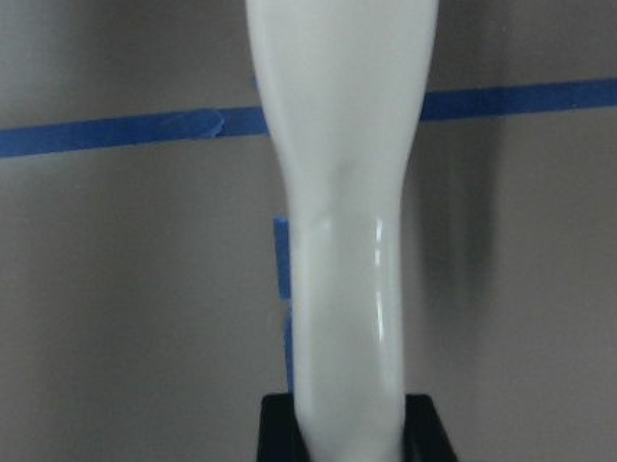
**Question:** The point at (359, 187) from the point at (388, 217), distance (cm)?
**Answer:** around 0.9 cm

**Question:** Straight-line distance, the point at (135, 275) to the point at (155, 338) (cm)?
**Answer:** around 2.8 cm

**Question:** Is the point at (135, 275) nearer to the point the photo was taken from than the point at (391, 233)? Reply YES or NO.
**Answer:** NO

